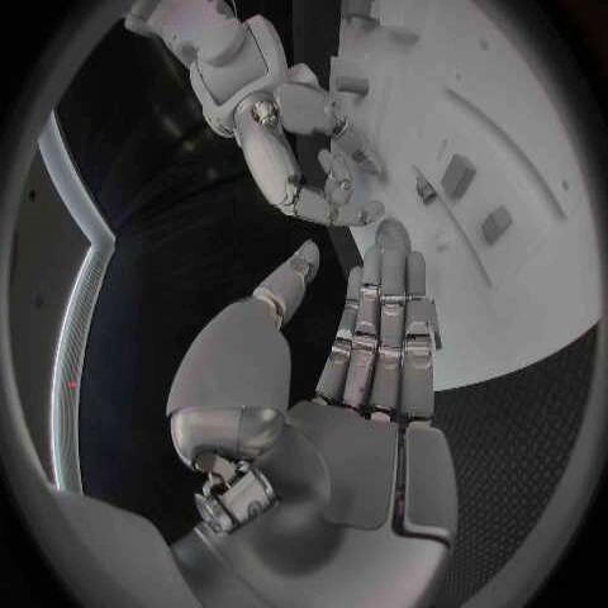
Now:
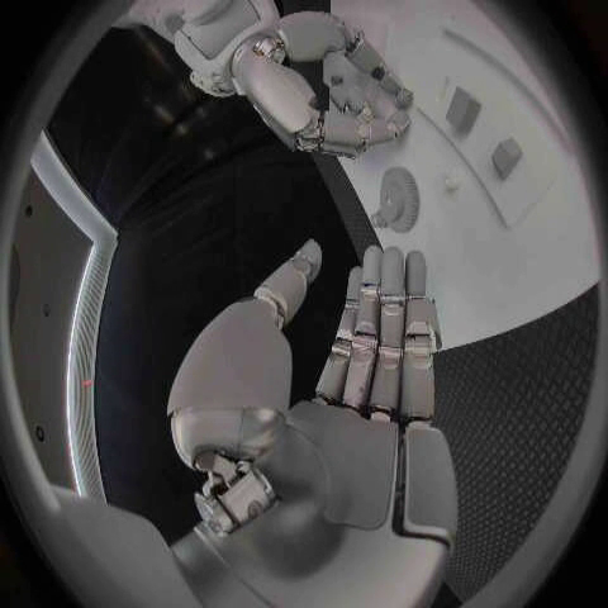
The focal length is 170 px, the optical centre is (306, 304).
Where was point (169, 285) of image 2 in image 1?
[163, 300]
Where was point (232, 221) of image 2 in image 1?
[230, 244]
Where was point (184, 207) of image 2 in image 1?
[184, 223]
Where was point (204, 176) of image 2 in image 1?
[206, 196]
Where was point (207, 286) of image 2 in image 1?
[201, 307]
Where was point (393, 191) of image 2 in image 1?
[386, 242]
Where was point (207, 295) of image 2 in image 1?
[200, 316]
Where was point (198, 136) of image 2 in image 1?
[203, 155]
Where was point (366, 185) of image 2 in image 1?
[362, 230]
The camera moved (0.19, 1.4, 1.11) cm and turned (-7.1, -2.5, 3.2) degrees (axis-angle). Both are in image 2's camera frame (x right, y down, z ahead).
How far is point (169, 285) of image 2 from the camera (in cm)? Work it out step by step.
In image 1: (163, 300)
Lens distortion: too large to triangulate
Depth by eye ≈ 68.9 cm
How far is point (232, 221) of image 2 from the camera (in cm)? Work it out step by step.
In image 1: (230, 244)
Lens distortion: too large to triangulate
Depth by eye ≈ 74.7 cm
